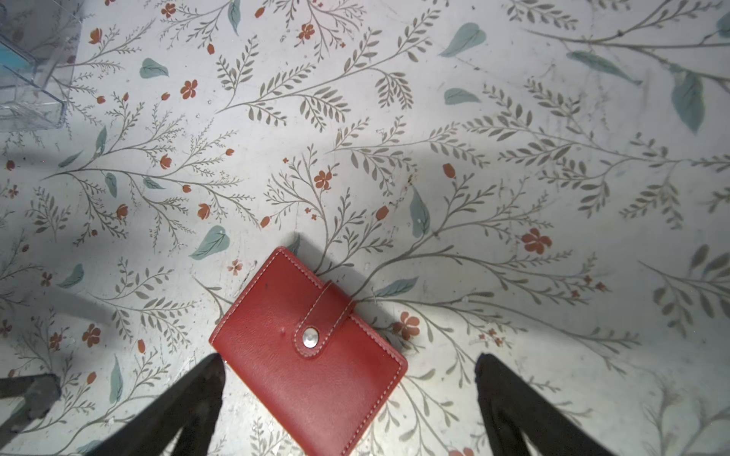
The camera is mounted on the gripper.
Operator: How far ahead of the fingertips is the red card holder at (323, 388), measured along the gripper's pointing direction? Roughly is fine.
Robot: Close to 0.03 m.
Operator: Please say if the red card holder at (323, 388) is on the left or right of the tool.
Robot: Left, I think.
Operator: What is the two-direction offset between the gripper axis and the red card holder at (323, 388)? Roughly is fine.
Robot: It's 0.01 m to the left and 0.06 m down.
